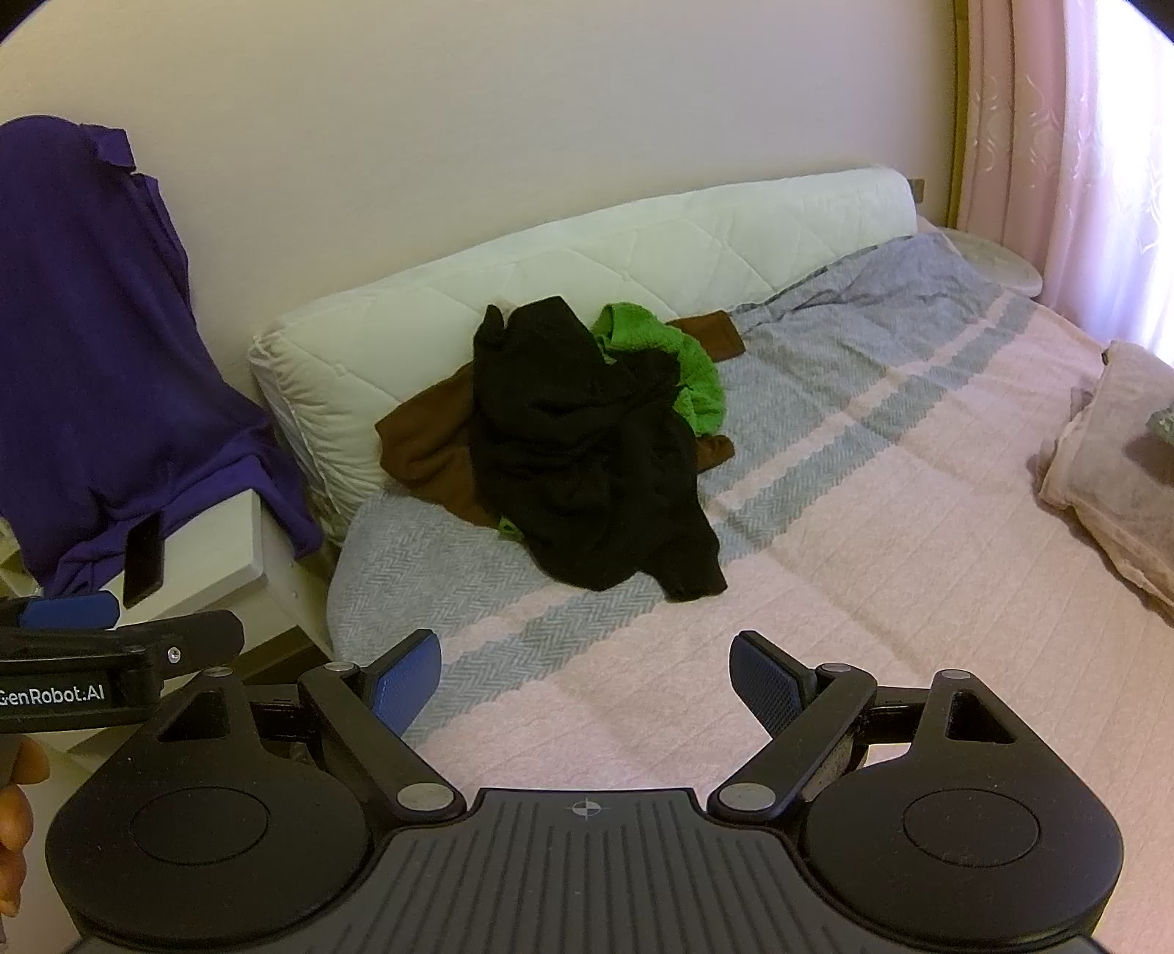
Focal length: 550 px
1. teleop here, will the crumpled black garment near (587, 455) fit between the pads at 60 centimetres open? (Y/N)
Y
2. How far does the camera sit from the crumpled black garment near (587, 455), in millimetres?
652 millimetres
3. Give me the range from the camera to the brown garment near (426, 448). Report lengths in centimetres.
69.4 centimetres
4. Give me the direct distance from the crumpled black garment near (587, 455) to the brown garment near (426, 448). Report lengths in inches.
8.4 inches
